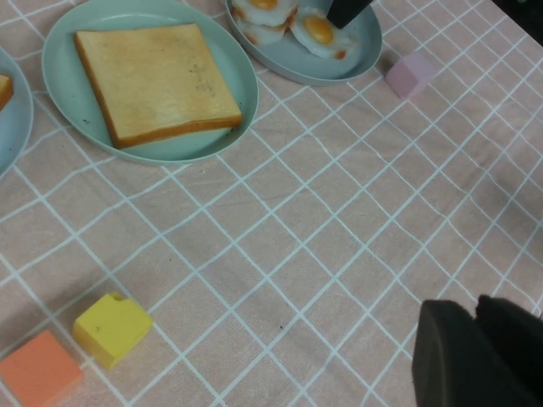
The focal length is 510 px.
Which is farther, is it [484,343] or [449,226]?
[449,226]

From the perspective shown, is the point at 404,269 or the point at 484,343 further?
the point at 404,269

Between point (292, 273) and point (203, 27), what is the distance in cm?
26.4

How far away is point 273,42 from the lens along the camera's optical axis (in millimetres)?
549

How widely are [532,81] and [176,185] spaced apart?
0.55 metres

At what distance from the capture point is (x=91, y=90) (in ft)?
1.44

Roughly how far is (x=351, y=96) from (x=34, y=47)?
0.31 m

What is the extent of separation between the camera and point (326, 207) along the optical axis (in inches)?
18.45

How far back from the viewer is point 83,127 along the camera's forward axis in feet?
1.37

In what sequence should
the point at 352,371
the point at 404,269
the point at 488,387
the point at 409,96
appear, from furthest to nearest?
the point at 409,96 > the point at 404,269 > the point at 352,371 > the point at 488,387

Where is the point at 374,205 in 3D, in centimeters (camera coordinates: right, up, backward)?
(9.9, -0.2, -49.2)

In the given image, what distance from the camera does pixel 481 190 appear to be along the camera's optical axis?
56.0 centimetres

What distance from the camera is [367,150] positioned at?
20.70 inches

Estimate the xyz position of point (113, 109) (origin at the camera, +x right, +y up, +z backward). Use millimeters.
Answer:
(-128, 76, -416)

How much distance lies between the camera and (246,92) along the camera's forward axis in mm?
492

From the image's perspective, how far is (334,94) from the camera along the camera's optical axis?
0.55m

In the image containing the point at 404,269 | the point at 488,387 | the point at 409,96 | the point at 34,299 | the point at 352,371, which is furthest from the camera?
the point at 409,96

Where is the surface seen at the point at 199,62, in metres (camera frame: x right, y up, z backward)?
(-0.067, 0.132, -0.480)

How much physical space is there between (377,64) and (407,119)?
3.20 inches

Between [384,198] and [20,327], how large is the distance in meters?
0.33

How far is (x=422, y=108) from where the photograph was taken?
0.59 metres

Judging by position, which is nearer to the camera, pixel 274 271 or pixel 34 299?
pixel 34 299

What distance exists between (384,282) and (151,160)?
226 millimetres
